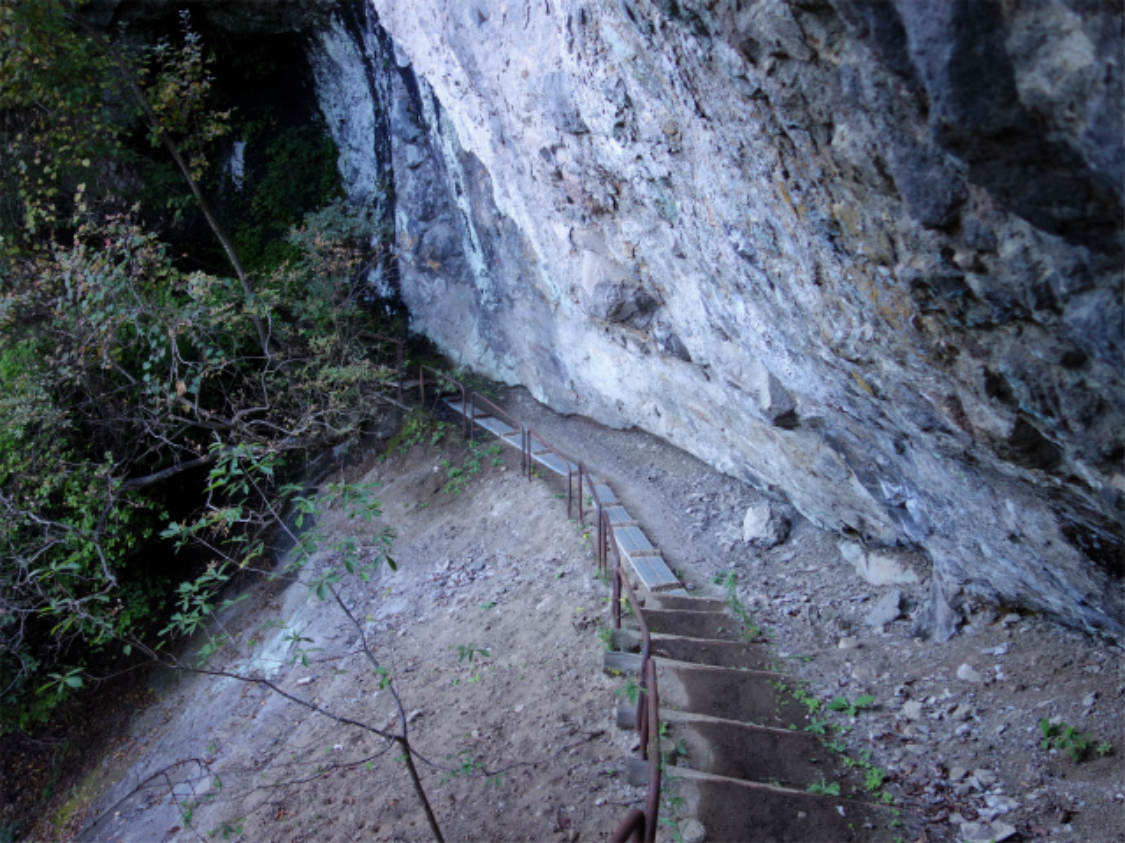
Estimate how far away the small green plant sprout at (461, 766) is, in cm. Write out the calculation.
Endpoints: (440, 775), (483, 766)
Actual size ≈ 31.8 cm
Apparent size = √((483 − 440)² + (775 − 766)²) = 44 px
Focal length ≈ 690 px
Distance = focal length × actual size / apparent size = 690 × 31.8 / 44 = 498.7 cm
